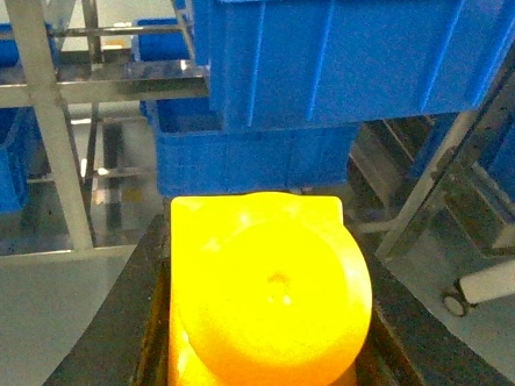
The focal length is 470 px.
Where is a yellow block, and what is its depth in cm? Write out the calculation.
Pixel: (266, 298)
Endpoints: (171, 294), (371, 294)
Size in the image = 371 − 171 = 200 px
True size ≈ 2.9 cm
Depth = focal length × true size / size in the image = 470 × 2.9 / 200 = 6.8 cm
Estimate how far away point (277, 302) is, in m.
0.06
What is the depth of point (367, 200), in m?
1.18
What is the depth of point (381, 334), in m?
0.07
